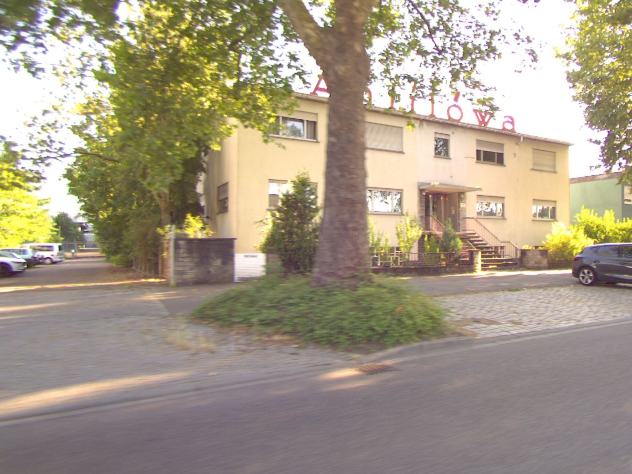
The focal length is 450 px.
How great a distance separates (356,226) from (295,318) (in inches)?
73.2

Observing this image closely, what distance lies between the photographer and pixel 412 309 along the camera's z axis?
7021 millimetres

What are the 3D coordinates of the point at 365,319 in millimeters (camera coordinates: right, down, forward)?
(750, 1193, 6699)

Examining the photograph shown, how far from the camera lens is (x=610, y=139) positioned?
63.3 feet

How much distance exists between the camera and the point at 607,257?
13.8 metres

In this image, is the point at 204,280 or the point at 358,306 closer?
the point at 358,306

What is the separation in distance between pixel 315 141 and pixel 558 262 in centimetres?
1360

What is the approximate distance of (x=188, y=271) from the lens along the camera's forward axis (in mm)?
14263

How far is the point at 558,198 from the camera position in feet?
95.8

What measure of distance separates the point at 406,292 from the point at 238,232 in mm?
12957

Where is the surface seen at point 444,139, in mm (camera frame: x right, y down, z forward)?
(7415, -5404, 25223)

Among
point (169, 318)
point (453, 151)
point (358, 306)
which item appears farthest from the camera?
point (453, 151)

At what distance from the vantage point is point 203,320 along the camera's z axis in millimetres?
8686

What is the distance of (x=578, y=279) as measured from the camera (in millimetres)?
14655

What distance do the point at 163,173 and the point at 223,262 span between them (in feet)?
12.2

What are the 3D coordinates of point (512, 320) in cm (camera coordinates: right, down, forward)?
(385, 158, 845)

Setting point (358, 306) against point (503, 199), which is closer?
point (358, 306)

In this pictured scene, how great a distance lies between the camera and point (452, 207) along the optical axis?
25.7 metres

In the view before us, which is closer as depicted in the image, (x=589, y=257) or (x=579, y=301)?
(x=579, y=301)

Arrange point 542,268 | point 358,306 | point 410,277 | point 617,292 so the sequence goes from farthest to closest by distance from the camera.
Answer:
point 542,268 > point 410,277 > point 617,292 > point 358,306

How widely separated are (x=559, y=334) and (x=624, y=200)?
32.2m

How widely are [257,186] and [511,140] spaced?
16.9 m

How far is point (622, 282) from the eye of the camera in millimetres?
14555
